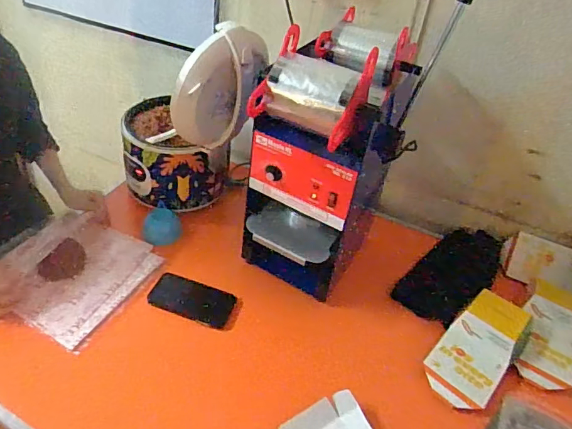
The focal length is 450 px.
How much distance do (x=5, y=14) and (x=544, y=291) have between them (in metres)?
1.651

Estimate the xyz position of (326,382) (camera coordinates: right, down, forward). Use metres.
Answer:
(0.071, 0.303, 0.873)

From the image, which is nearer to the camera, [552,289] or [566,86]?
[566,86]

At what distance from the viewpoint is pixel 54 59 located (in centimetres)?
136.6

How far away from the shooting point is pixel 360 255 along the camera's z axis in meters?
0.954

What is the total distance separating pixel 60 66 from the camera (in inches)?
54.01

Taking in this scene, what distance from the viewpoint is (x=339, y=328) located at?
0.892m

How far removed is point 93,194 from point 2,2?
85.9 cm

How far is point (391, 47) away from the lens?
77.6 cm

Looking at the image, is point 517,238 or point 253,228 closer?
point 253,228

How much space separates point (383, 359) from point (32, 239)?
2.429 ft

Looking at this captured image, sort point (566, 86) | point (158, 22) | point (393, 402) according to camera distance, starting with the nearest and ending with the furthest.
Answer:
1. point (566, 86)
2. point (393, 402)
3. point (158, 22)

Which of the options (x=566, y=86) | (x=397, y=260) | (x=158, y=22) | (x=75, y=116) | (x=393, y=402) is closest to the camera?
(x=566, y=86)

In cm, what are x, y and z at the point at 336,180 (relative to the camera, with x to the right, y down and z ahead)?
(8.1, -5.8, 74.1)

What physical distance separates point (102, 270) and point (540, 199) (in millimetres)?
904

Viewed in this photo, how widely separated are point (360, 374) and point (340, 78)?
1.806 feet

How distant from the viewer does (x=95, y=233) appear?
988 millimetres

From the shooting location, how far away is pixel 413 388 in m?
0.836

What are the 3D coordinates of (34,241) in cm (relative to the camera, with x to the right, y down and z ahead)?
(-52.4, 5.4, 92.1)

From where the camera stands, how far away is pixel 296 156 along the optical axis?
2.496 ft

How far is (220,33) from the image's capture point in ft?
2.501

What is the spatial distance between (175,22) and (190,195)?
476 mm

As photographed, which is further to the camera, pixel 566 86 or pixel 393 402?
pixel 393 402
